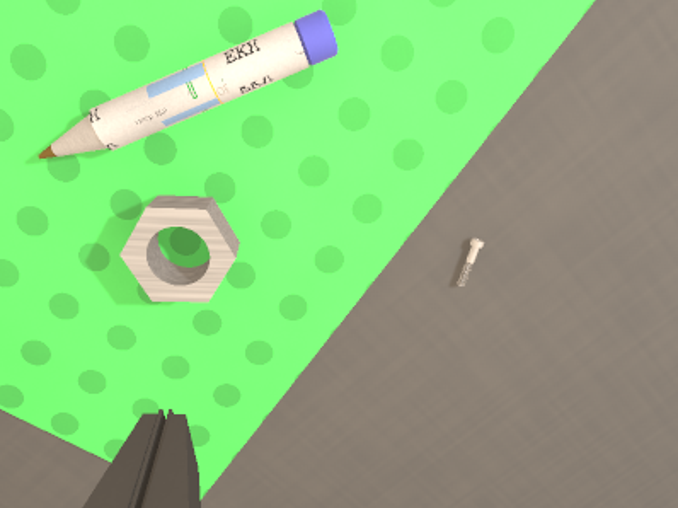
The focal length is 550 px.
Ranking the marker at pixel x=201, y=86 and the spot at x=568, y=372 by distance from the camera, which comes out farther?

spot at x=568, y=372

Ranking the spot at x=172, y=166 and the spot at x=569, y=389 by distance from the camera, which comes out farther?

spot at x=569, y=389

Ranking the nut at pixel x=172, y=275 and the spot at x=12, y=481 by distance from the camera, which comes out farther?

spot at x=12, y=481

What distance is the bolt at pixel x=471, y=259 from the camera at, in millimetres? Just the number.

203

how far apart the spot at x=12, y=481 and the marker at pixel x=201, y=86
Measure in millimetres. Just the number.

183

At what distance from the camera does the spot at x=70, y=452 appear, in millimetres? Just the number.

220

